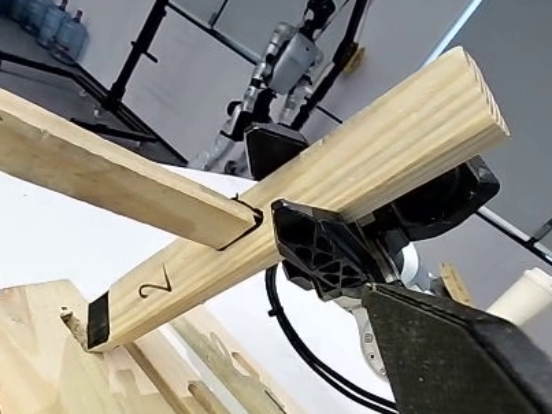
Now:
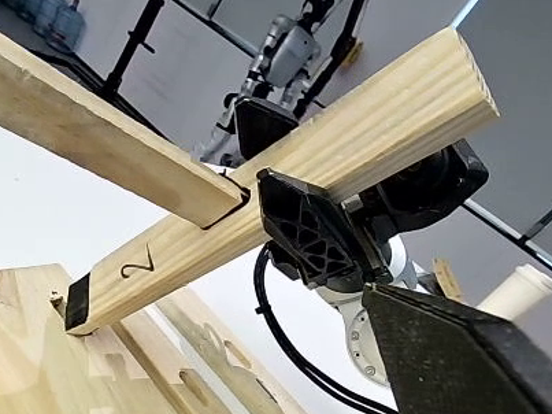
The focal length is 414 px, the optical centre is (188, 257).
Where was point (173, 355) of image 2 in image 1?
[181, 368]
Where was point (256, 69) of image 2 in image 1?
[259, 76]
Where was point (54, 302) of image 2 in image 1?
[64, 317]
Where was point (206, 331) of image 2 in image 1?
[213, 342]
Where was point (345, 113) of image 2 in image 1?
[348, 134]
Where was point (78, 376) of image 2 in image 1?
[89, 392]
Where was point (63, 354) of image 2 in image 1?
[76, 371]
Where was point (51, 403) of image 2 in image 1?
out of view
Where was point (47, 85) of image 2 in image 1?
moved
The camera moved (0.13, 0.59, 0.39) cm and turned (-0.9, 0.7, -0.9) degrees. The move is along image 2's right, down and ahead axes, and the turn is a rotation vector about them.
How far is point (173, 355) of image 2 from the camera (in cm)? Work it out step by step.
In image 1: (181, 368)
Lens distortion: small
Corrected for the turn = (181, 368) rotated by (0.9, -0.7, 0.9) degrees = (174, 361)
Disparity in y = 361 - 355 = 6 px, too small to triangulate
Depth ≈ 31.3 cm
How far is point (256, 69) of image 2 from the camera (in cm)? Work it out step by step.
In image 1: (259, 76)
Lens distortion: small
Corrected for the turn = (259, 76) rotated by (0.9, -0.7, 0.9) degrees = (257, 70)
Disparity in x = 257 - 256 = 1 px, too small to triangulate
Depth ≈ 196.8 cm
